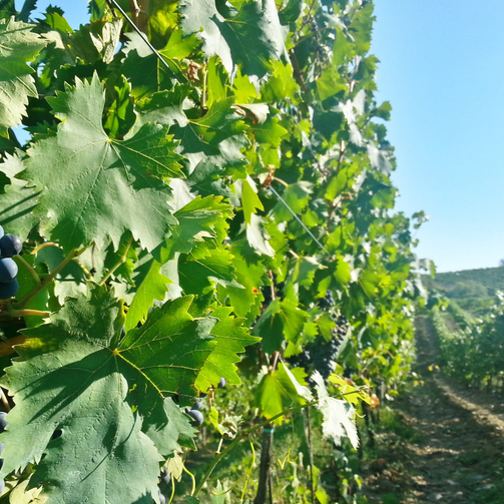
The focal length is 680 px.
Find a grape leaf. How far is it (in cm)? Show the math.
Location: (100, 174)
Opposite edges: (48, 100), (150, 248)
Apparent size = √((150 − 48)² + (248 − 100)²) = 180 px
Physical size ≈ 15.0 cm
Depth = focal length × physical size / apparent size = 680 × 15.0 / 180 = 56.7 cm
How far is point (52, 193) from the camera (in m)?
0.542
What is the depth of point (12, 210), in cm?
60.9
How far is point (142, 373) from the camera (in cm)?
54.4
